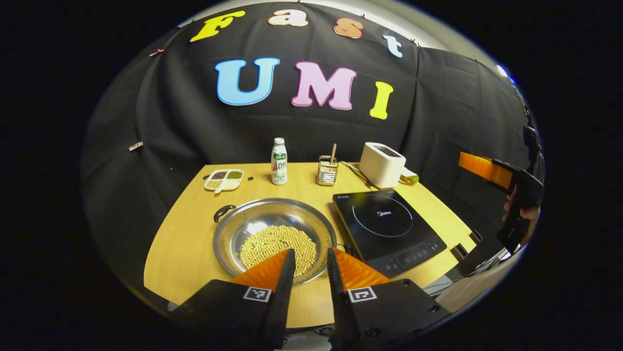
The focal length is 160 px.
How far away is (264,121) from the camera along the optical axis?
73.7cm

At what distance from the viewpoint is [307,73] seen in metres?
0.64

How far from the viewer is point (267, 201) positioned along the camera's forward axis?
407 millimetres

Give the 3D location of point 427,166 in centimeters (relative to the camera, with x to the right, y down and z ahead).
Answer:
(93.8, -10.8, 100.3)

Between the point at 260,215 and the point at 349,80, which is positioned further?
the point at 349,80

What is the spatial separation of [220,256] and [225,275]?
0.233 feet

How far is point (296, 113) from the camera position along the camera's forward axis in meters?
0.76

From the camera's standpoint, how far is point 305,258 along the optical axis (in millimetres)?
324

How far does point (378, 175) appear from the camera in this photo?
0.62 metres

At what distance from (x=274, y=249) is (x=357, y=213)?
25.6 cm

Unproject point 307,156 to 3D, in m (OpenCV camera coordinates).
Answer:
(-0.019, -0.150, 0.905)

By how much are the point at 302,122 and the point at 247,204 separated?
599 mm

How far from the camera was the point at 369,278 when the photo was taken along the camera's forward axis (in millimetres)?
82

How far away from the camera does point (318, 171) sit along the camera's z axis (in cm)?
66.0

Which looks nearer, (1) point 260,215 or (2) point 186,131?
(1) point 260,215

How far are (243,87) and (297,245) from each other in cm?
80.5

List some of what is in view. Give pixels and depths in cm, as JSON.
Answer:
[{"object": "cooktop", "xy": [389, 229], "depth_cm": 36.6}]

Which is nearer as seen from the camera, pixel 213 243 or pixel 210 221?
pixel 213 243
